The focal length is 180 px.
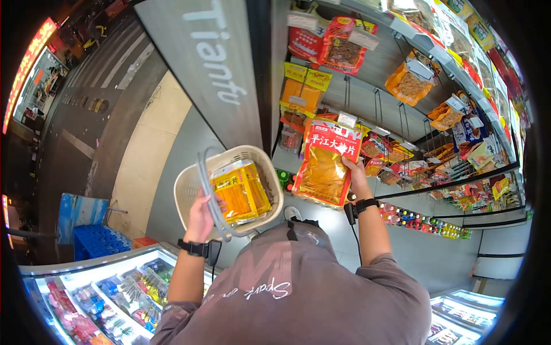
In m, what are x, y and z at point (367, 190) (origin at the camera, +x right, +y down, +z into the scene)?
(0.287, 0.065, 0.458)

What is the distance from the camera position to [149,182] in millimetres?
1888

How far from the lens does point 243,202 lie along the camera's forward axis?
706 millimetres

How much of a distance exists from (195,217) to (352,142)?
1.629 feet

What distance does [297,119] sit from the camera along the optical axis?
103.7 cm

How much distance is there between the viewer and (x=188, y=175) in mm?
705

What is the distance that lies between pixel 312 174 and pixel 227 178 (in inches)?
15.09

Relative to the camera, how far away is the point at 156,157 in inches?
88.36

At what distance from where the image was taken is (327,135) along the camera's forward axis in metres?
0.516

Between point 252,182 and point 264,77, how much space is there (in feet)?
1.499

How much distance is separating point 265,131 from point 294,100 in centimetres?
22.8

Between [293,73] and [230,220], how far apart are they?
2.303 ft

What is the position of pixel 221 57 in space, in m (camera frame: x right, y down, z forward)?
(-0.114, -0.262, 0.347)

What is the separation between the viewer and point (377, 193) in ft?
4.286

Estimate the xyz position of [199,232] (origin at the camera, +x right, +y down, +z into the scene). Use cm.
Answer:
(-17.0, 15.5, 38.7)

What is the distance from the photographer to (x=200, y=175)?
18.36 inches

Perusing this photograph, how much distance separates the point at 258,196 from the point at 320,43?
0.652 meters

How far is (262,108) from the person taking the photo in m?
0.539
